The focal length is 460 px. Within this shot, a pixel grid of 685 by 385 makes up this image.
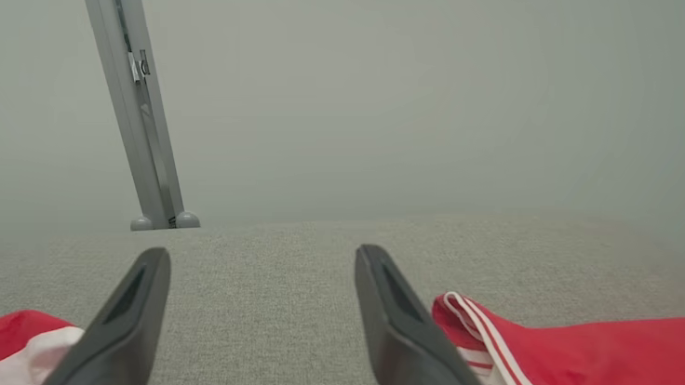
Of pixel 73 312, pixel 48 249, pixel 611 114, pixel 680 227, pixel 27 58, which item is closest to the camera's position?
pixel 73 312

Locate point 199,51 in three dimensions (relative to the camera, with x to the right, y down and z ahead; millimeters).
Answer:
(-202, -201, 640)

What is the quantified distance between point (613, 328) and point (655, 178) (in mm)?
557

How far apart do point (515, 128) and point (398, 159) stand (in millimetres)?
163

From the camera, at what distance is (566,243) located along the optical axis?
42.2 cm

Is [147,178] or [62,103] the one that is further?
[147,178]

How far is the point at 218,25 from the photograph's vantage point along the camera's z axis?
0.627 metres

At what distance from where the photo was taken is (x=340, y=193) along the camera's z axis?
2.444ft

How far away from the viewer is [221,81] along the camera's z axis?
2.165 ft

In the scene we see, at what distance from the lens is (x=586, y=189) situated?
0.756 m

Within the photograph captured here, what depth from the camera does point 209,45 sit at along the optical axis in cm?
63.7

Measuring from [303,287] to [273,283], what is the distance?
25 mm

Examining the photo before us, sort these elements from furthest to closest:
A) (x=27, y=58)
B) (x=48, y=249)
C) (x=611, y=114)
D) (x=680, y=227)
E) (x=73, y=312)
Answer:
(x=680, y=227) → (x=611, y=114) → (x=27, y=58) → (x=48, y=249) → (x=73, y=312)

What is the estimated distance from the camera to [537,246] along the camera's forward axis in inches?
16.37

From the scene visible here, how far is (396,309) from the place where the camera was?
0.089 metres

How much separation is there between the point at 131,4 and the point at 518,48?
523 millimetres

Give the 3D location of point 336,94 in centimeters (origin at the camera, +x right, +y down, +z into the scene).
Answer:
(-1.1, -14.0, 67.6)

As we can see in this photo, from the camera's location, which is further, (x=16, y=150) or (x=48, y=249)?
(x=16, y=150)

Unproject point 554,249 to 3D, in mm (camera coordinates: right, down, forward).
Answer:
(171, 48, 410)

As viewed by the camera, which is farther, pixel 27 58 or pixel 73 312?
pixel 27 58

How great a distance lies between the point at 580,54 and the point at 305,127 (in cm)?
37.1

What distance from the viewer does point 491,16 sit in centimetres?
64.4

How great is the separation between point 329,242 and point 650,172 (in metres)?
0.564
